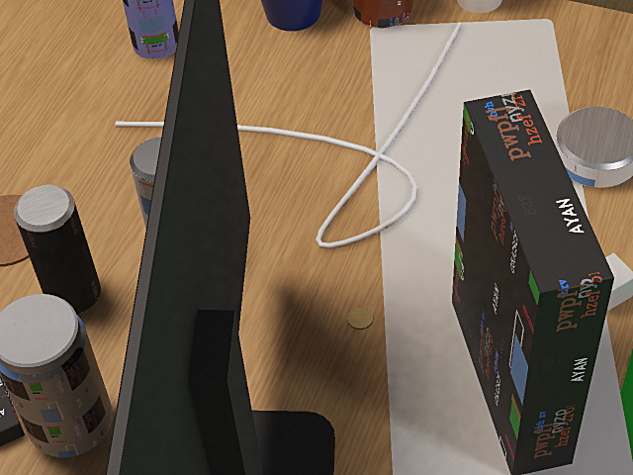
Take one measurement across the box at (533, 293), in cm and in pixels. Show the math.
Physical size ≈ 27.9 cm
Edges: (468, 101), (580, 428)
Apparent size = sqrt((580 - 468)^2 + (428 - 101)^2) = 346 px
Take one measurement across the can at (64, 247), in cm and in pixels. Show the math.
Physical size ≈ 5.1 cm
Edges: (30, 259), (86, 240)
Apparent size = sqrt((86 - 30)^2 + (259 - 240)^2) = 59 px
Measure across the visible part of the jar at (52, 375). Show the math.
Physical size ≈ 7.3 cm
Edges: (8, 390), (95, 361)
Apparent size = sqrt((95 - 8)^2 + (390 - 361)^2) = 92 px
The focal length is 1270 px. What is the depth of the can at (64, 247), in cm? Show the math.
Distance = focal length * physical size / apparent size = 1270 * 5.1 / 59 = 109.8 cm
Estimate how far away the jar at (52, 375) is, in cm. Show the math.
Distance = focal length * physical size / apparent size = 1270 * 7.3 / 92 = 100.8 cm
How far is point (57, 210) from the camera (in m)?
1.099
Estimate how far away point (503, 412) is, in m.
1.048
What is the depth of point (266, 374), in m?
1.144
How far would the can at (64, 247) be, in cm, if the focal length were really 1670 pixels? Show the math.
Distance = focal length * physical size / apparent size = 1670 * 5.1 / 59 = 144.4 cm
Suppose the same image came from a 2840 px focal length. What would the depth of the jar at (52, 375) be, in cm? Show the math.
Distance = focal length * physical size / apparent size = 2840 * 7.3 / 92 = 225.3 cm
